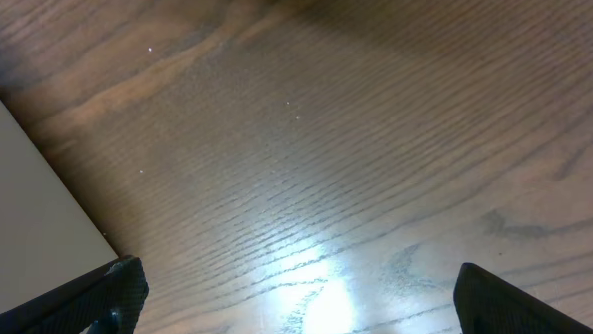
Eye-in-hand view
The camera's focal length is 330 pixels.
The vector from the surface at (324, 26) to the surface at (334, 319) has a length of 8 inches.
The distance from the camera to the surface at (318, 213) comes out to 9 inches.
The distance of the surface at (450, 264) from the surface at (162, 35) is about 10 inches.
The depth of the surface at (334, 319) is 10 inches.
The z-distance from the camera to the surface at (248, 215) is 9 inches.
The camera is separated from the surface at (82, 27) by 9 inches.
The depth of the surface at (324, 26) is 8 inches.
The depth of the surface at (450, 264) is 9 inches.
